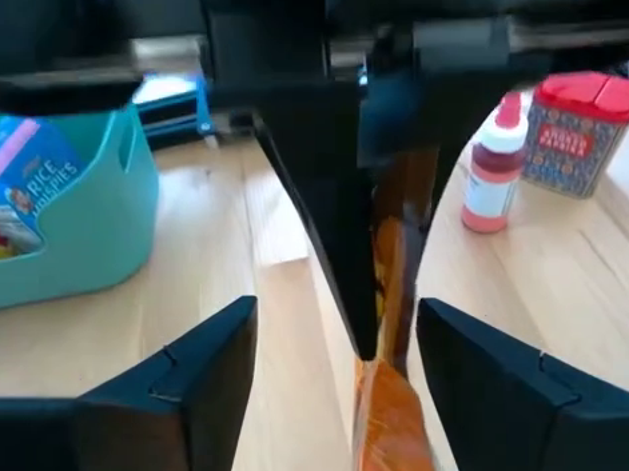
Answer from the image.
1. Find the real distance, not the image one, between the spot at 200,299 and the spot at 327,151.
275 millimeters
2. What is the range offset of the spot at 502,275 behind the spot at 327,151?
228 millimeters
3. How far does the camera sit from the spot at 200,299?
345 millimeters
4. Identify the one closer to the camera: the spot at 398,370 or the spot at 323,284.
The spot at 398,370
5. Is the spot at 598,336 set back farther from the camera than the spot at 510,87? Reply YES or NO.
YES
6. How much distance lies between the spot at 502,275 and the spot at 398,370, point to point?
242 millimeters
